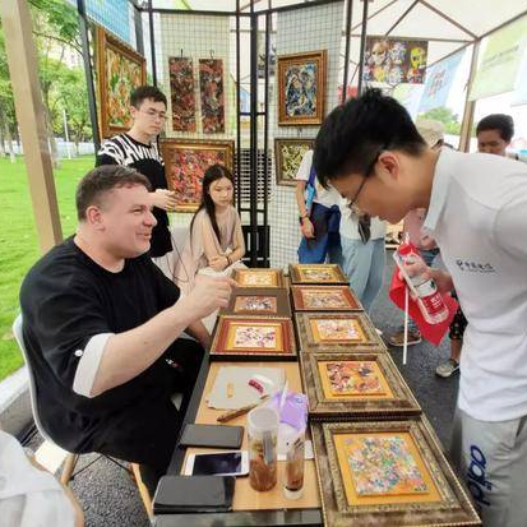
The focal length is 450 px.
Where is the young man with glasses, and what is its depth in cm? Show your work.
Location: (146, 158)
Opposite edges: (135, 88), (166, 273)
Apparent size = √((166 − 135)² + (273 − 88)²) = 188 px
Physical size ≈ 90.8 cm
Distance from the camera = focal length × physical size / apparent size = 450 × 90.8 / 188 = 217.3 cm
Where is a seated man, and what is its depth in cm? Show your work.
Location: (112, 329)
Opposite edges: (105, 166), (151, 488)
Apparent size = √((151 − 105)² + (488 − 166)²) = 325 px
Physical size ≈ 96.8 cm
Distance from the camera = focal length × physical size / apparent size = 450 × 96.8 / 325 = 134.0 cm
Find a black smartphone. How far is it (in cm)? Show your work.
Location: (194, 494)
Opposite edges: (155, 497), (232, 491)
Apparent size = √((232 − 155)² + (497 − 491)²) = 77 px
Physical size ≈ 16.0 cm
Distance from the camera = focal length × physical size / apparent size = 450 × 16.0 / 77 = 93.5 cm
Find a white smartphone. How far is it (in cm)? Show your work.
Location: (217, 463)
Opposite edges: (184, 466), (249, 462)
Apparent size = √((249 − 184)² + (466 − 462)²) = 65 px
Physical size ≈ 14.6 cm
Distance from the camera = focal length × physical size / apparent size = 450 × 14.6 / 65 = 101.1 cm
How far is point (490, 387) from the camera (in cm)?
97.8
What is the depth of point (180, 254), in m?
2.841
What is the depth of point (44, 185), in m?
1.857
